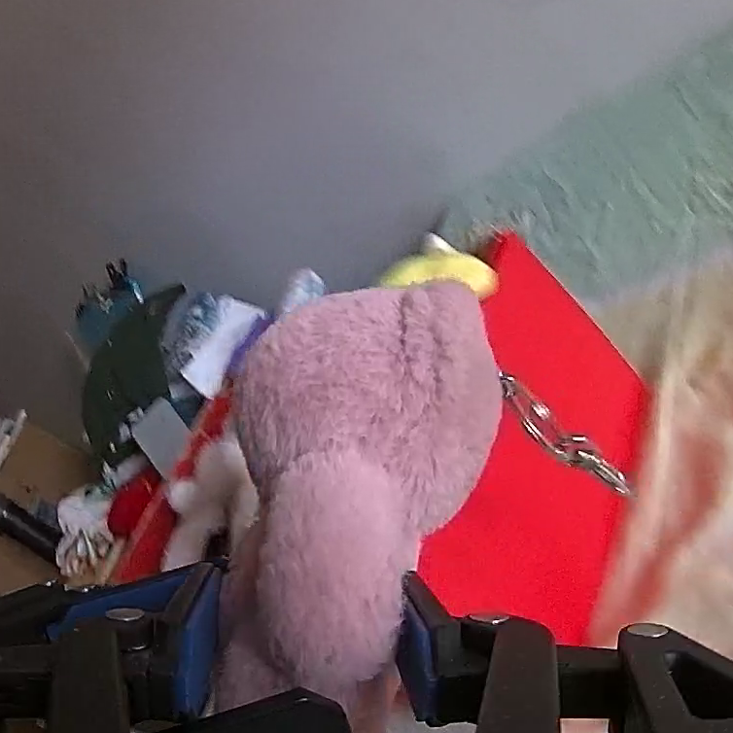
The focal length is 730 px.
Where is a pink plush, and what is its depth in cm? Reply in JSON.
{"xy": [368, 401], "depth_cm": 13.6}
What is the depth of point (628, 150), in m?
0.538
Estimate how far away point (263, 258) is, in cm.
103.1
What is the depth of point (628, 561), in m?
0.308
